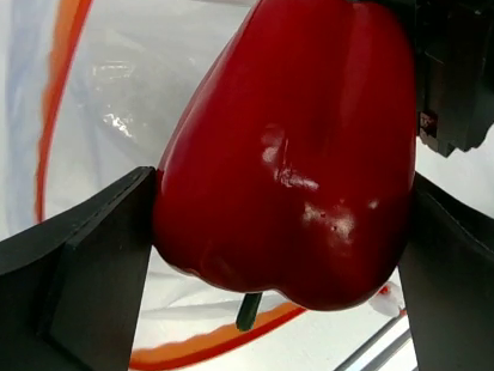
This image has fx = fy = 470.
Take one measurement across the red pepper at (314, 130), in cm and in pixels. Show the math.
Real size ≈ 8.4 cm
Endpoints: (242, 291), (372, 3)
Apparent size = √((372 - 242)² + (291 - 3)²) = 316 px
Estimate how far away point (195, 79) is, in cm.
37.0
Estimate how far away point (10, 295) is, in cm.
6.6
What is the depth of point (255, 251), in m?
0.11
